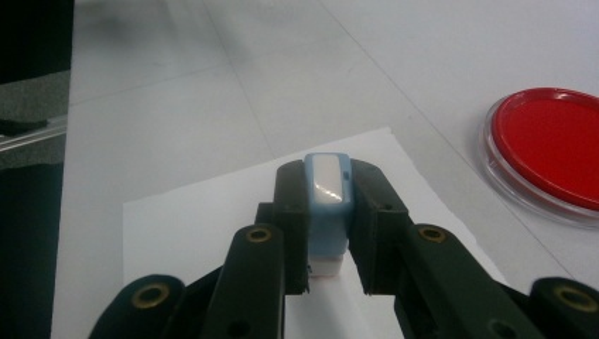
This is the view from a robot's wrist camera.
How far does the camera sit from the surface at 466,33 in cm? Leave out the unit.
22.9

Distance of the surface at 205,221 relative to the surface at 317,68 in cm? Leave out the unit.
12.7

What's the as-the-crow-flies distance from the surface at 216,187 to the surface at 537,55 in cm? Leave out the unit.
23.2

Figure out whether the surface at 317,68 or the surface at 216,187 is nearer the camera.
surface at 216,187

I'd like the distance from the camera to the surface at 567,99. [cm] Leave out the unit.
16.6

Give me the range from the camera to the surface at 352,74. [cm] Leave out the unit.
20.5

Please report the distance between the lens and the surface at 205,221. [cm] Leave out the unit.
14.5

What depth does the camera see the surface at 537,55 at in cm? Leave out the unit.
21.1

